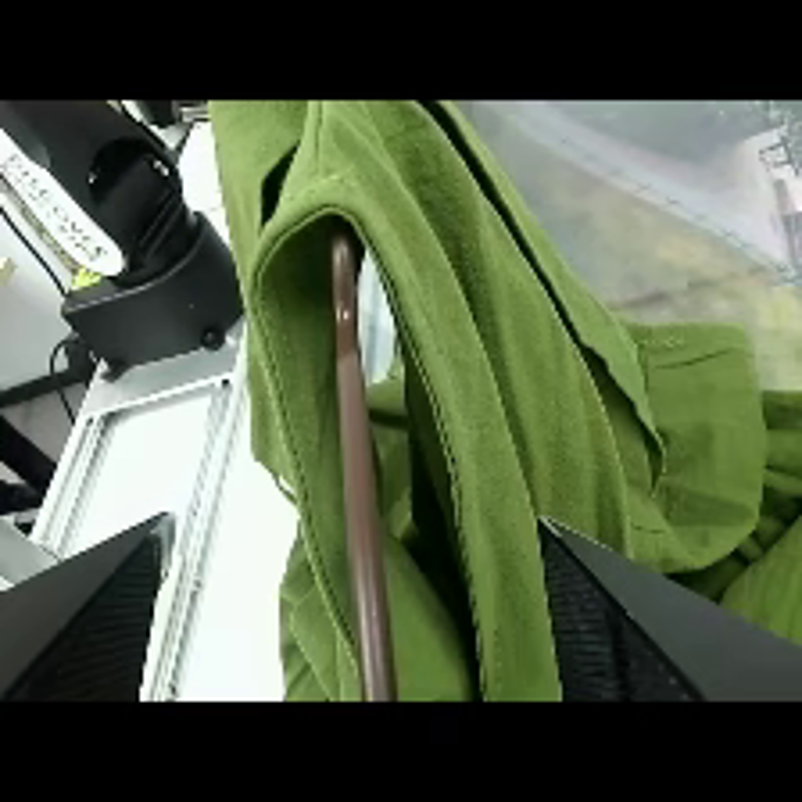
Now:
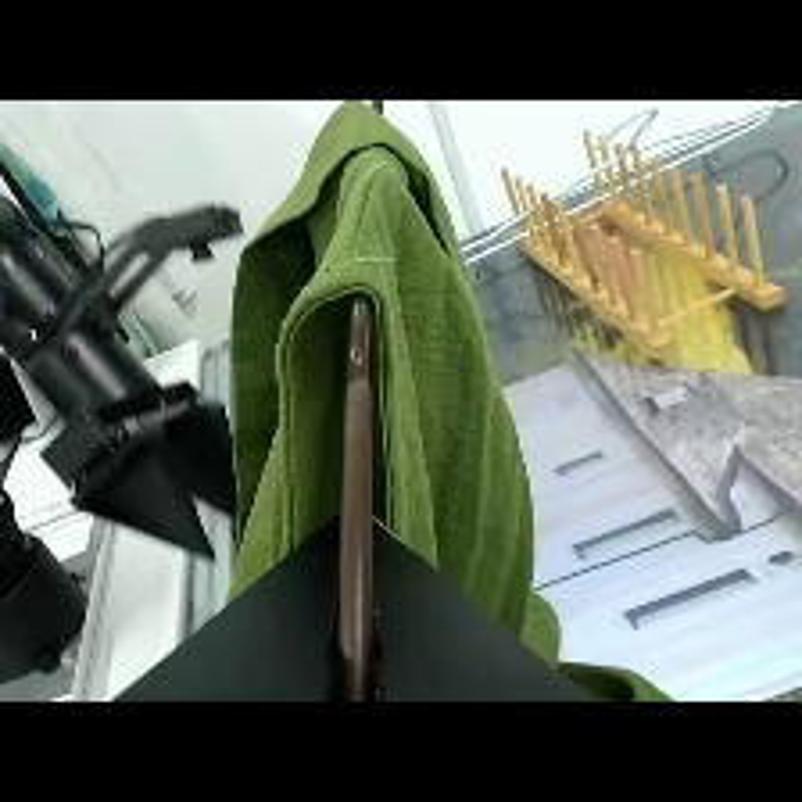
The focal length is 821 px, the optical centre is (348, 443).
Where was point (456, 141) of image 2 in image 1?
out of view
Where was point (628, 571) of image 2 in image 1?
out of view
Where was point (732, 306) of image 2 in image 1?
out of view
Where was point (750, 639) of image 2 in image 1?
out of view
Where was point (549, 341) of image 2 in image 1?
out of view
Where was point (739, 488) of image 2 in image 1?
out of view
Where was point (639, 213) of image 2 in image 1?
out of view
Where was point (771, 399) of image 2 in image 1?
out of view
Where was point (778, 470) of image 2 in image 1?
out of view
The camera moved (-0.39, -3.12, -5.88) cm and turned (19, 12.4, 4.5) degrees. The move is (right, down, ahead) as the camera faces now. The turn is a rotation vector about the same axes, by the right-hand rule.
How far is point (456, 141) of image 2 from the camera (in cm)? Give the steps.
Same point in image 1: out of view, so can't triangulate
Depth ≈ 103.6 cm
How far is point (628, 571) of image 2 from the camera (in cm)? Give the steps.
Same point in image 1: out of view, so can't triangulate
Depth ≈ 56.2 cm
